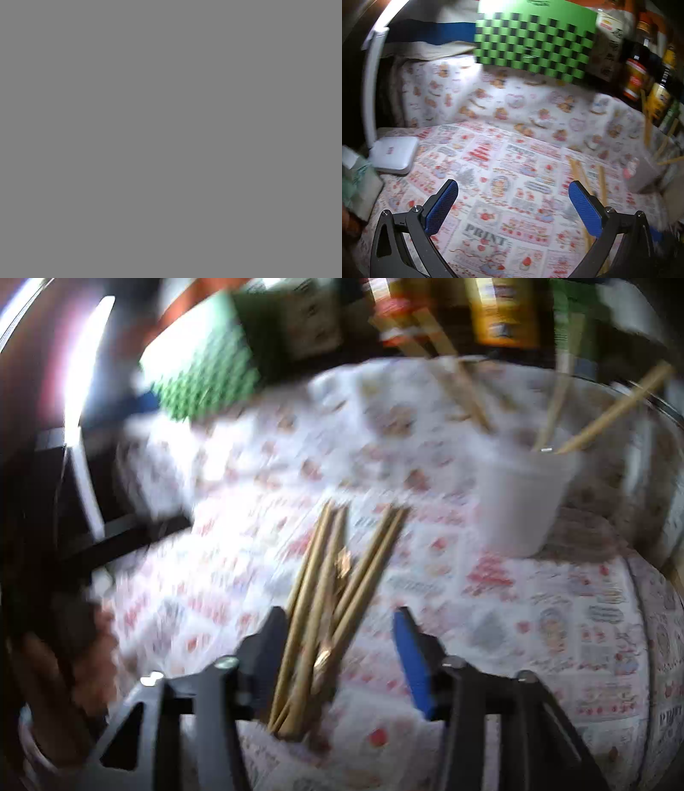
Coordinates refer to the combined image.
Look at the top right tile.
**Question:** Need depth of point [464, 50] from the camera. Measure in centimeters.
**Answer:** 23.8

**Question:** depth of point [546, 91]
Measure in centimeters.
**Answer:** 21.2

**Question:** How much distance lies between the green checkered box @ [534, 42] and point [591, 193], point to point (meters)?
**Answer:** 0.266

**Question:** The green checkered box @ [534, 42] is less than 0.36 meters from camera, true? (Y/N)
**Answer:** Y

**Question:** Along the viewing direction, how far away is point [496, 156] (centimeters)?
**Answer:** 23.4

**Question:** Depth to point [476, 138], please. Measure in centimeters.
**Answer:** 26.0

